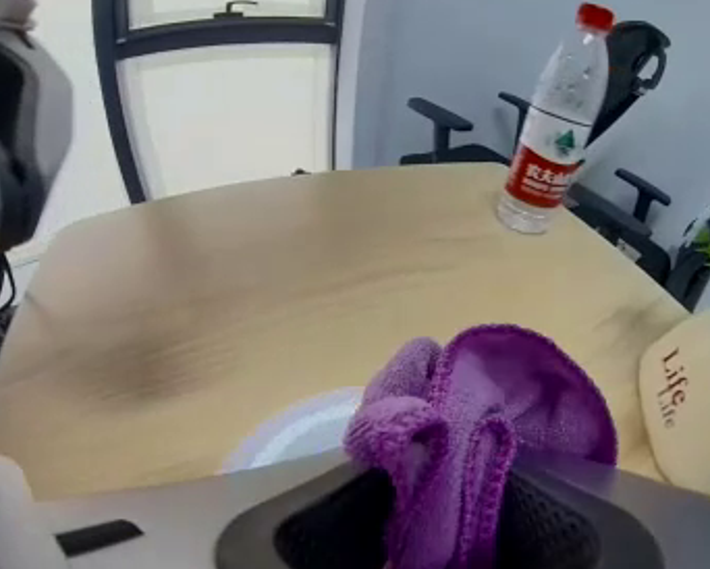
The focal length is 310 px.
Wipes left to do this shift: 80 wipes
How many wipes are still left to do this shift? 80 wipes
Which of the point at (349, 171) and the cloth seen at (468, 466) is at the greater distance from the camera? the point at (349, 171)
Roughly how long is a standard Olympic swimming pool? An Olympic swimming pool is 50 metres long.
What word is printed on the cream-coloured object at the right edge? It has the word "Life" printed on it twice.
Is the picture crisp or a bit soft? A bit soft and blurry
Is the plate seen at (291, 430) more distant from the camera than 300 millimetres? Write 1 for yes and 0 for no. 0
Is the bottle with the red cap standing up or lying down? Standing upright
